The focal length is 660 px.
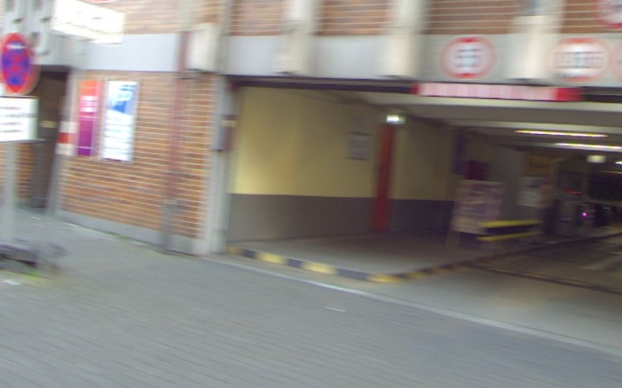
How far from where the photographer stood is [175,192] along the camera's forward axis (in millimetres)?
8136

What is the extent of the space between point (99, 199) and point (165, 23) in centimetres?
246

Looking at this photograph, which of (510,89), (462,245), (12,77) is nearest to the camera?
(510,89)

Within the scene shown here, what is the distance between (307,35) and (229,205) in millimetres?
2443

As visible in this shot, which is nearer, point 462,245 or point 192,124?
point 192,124

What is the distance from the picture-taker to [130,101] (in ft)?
28.8

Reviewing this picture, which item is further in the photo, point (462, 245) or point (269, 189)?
point (462, 245)

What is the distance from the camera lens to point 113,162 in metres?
8.95

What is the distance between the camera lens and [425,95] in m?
6.39

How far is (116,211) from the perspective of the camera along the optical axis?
890 cm

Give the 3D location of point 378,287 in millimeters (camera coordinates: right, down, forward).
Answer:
(758, 990, 7277)

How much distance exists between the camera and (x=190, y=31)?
8105mm

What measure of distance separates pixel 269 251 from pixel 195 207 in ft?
3.68

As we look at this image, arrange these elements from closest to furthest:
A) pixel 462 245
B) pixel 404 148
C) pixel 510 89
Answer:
pixel 510 89
pixel 462 245
pixel 404 148

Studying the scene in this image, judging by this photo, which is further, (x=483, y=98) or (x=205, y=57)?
(x=205, y=57)

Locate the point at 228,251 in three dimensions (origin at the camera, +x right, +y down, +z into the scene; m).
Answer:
(-1.04, 0.70, 8.47)

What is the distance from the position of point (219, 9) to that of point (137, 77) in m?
1.54

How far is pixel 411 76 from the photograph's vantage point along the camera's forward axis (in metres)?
6.43

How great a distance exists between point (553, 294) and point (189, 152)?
4741mm

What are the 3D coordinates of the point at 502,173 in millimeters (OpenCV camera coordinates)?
(4907, -511, 16548)

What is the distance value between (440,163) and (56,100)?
7.69 meters

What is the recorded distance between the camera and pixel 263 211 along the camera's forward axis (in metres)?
9.32

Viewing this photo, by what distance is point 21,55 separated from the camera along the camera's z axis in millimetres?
6598
